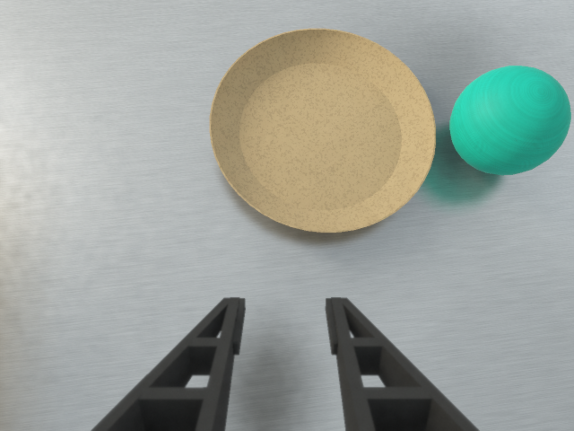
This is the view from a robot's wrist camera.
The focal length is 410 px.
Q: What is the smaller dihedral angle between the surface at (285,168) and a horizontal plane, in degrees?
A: 0 degrees
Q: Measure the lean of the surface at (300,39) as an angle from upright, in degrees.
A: 48 degrees
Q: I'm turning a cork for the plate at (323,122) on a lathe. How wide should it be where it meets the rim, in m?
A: 0.15 m
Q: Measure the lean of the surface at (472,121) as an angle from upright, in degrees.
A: 23 degrees
